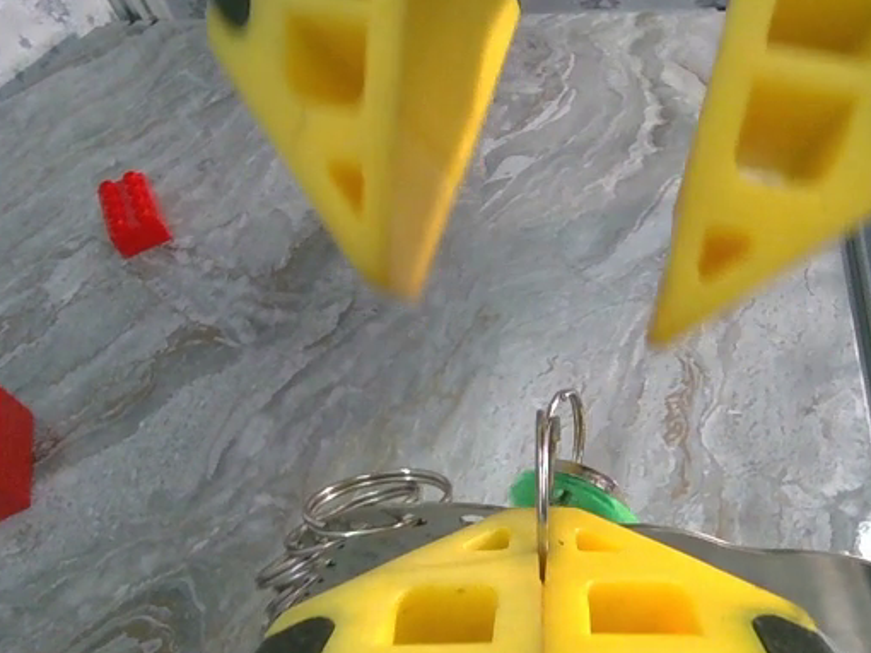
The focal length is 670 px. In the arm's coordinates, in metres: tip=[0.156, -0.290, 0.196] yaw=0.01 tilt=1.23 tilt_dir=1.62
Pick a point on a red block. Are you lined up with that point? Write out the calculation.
Red block: at (2, 419)
Going straight down, the gripper lands: below the picture
Error right in the picture ≈ -0.279 m
Error up in the picture ≈ 0.141 m
Picture right, in the arm's axes = (cos(yaw), sin(yaw)) = (cos(0.01), sin(0.01)) = (1.000, 0.010)
Picture up, in the arm's axes = (-sin(yaw), cos(yaw)) = (-0.010, 1.000)
Move = error right × picture right + error up × picture up = -0.279 × (1.000, 0.010) + 0.141 × (-0.010, 1.000) = (-0.280, 0.138) m
New position = tip + move = (0.156, -0.290) + (-0.280, 0.138) = (-0.124, -0.152) m
Length of the move = √((-0.280)² + 0.138²) = 0.312 m
Lined up (within 0.02 m)? 0.312 ≥ 0.02, so no
